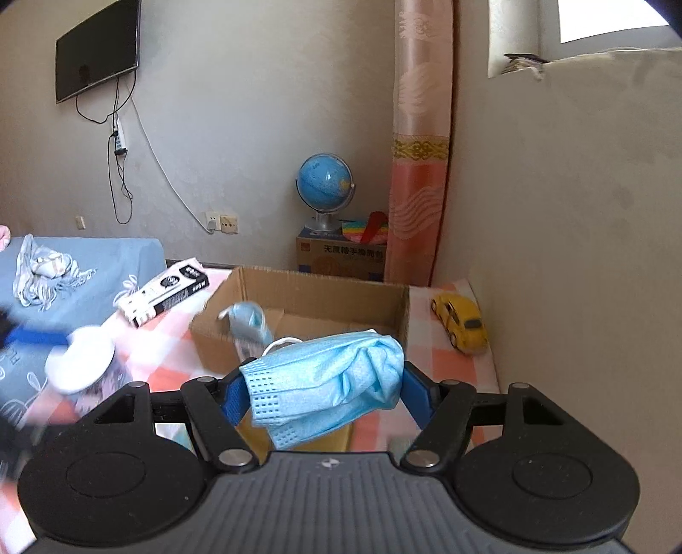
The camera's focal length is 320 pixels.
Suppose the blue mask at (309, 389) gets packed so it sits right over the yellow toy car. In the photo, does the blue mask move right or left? right
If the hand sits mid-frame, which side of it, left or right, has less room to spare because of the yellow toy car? right
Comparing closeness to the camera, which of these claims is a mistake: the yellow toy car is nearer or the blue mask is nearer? the yellow toy car is nearer
